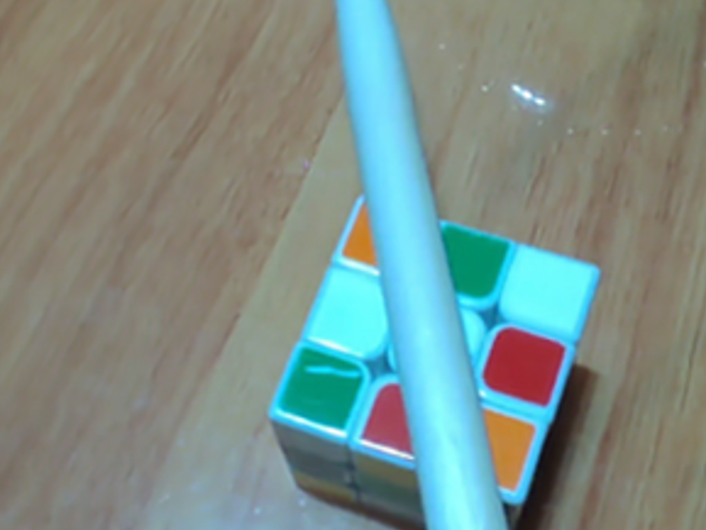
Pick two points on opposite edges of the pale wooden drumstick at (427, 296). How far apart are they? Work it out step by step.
True span ~ 1.4 cm
Edges: (386, 306), (453, 291)
Span in the image = sqrt((453 - 386)**2 + (306 - 291)**2) = 69 px
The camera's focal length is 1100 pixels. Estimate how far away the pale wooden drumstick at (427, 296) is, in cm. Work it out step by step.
Distance = focal length * true span / span in the image = 1100 * 1.4 / 69 = 22.3 cm
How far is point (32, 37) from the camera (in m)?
0.331
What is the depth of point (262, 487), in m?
0.279
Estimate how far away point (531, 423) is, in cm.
22.2
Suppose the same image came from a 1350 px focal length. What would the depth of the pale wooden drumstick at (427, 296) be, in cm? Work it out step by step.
Distance = focal length * true span / span in the image = 1350 * 1.4 / 69 = 27.4 cm
